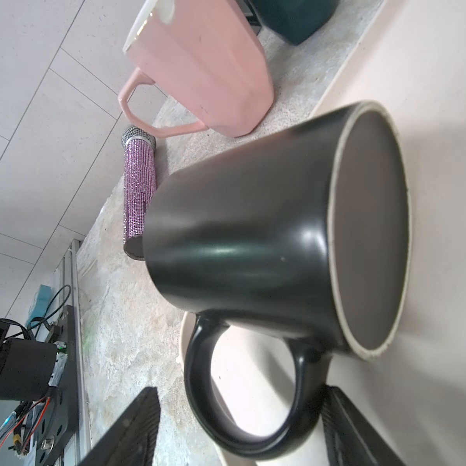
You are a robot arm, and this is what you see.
how far forward must the claw go to be level with the mug located at <193, 49>
Roughly is fine. Tell me briefly.
163 mm from the fingertips.
What's the sideways correction so the jaws line up with the microphone? Roughly is fine. Tell me briefly.
Roughly 136 mm left for the microphone.
How should the TCP move, along its own three axes, to reach the handle located at <242, 443>? Roughly is fine. Answer in a sentence.
3 mm right, 9 mm down and 8 mm back to get there.
Tell me the along-axis distance from the gripper's tips to the microphone. Roughly is fine. Tell me briefly.
341 mm more.
What left-right shift would put the TCP in line with the mug located at <193, 49>? Roughly is fine. Answer in a sentence.
It comes to 28 mm left.
